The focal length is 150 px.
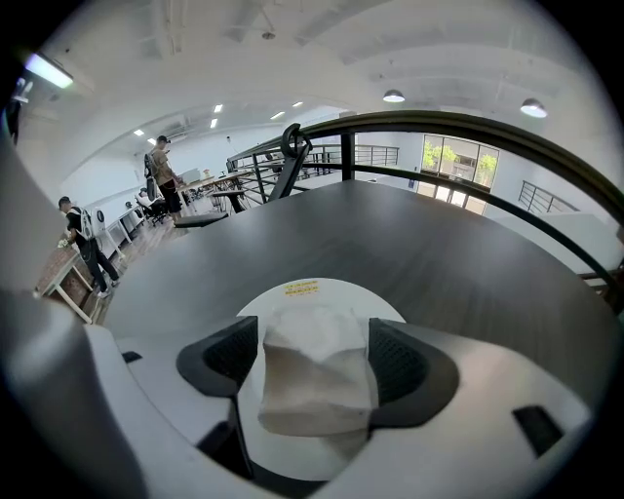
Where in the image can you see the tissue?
(317,390)

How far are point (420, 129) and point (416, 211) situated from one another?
12.77 inches

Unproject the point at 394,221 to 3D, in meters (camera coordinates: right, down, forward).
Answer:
(0.166, -0.054, 0.271)

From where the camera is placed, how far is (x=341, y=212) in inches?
12.46

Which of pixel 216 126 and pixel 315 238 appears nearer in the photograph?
pixel 315 238

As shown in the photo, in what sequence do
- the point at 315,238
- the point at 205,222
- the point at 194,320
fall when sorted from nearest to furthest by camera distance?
the point at 194,320, the point at 315,238, the point at 205,222

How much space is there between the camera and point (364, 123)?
46.9 cm

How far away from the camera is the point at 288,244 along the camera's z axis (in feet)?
0.772

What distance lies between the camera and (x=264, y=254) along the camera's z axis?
0.217 m

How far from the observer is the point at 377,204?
35.2 cm

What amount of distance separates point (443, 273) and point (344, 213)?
0.702ft

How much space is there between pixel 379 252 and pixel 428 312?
0.101 meters

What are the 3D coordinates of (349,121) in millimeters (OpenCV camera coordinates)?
(162, -543, 506)

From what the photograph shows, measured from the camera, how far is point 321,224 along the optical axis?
27.9cm

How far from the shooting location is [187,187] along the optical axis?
2148mm

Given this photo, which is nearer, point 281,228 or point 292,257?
point 292,257

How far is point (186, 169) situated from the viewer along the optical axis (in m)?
4.991

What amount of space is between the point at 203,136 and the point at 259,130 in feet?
8.174
